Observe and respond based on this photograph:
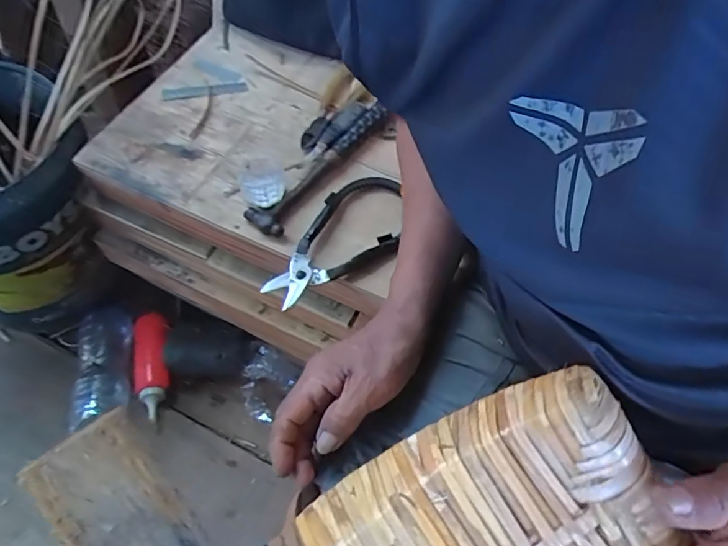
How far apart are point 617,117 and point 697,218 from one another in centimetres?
4.6

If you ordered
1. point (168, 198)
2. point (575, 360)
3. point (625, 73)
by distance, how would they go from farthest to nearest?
point (168, 198), point (575, 360), point (625, 73)

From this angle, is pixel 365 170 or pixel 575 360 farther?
pixel 365 170

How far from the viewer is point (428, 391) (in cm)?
37.1

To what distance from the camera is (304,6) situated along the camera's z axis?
0.699m

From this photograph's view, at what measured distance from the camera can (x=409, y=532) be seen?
0.263 metres

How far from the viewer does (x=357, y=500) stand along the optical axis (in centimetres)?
28.9

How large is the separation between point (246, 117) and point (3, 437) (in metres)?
0.599

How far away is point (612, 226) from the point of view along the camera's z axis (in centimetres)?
20.6

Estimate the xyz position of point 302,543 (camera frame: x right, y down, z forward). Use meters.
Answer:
(-0.036, 0.158, 0.285)

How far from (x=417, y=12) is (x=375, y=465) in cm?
26.6

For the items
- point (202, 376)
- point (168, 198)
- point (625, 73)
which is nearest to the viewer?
point (625, 73)

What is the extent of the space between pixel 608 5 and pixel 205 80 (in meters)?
0.662

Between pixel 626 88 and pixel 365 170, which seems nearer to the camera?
pixel 626 88

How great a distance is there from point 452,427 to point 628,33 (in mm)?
229

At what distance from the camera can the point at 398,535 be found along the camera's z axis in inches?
10.33

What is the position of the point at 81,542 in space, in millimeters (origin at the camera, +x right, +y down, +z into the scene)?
(-112, 107, 194)

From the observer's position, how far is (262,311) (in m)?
0.660

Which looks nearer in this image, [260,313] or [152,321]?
[260,313]

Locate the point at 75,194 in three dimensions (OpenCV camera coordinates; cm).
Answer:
(-41.2, -11.2, 70.0)

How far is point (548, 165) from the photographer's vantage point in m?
0.227

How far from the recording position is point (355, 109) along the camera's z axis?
25.89 inches

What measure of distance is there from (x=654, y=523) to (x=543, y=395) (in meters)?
0.086
